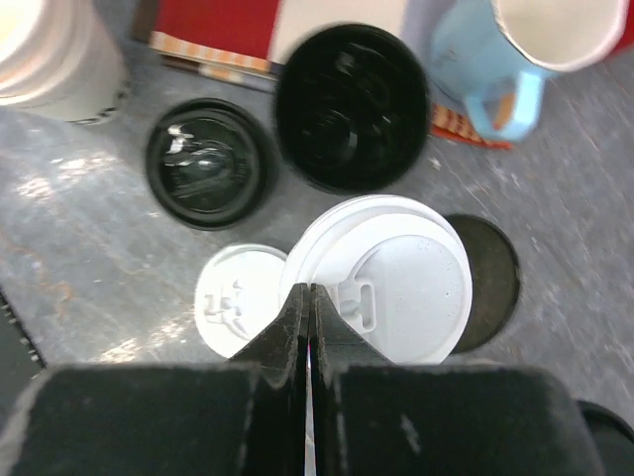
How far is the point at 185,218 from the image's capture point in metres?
0.26

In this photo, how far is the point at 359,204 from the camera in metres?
0.16

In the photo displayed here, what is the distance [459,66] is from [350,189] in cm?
13.6

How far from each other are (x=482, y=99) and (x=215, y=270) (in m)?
0.23

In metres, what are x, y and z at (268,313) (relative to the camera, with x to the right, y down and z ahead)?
(-0.035, 0.057, 0.294)

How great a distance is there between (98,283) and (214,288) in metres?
0.09

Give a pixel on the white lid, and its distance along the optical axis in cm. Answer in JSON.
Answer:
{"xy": [381, 278], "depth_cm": 15.7}

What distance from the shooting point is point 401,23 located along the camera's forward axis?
1.023 ft

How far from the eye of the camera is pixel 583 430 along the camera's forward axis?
0.03m

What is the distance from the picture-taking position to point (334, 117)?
0.961 ft

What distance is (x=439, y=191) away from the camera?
333mm

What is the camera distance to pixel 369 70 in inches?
9.18

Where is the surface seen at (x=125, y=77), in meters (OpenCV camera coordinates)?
(-0.134, -0.113, 0.270)

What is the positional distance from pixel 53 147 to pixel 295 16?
208mm

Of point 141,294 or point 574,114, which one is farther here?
point 574,114

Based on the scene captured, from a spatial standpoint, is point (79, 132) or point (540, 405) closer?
point (540, 405)

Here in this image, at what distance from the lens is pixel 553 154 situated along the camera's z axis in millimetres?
346

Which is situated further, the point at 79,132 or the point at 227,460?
the point at 79,132
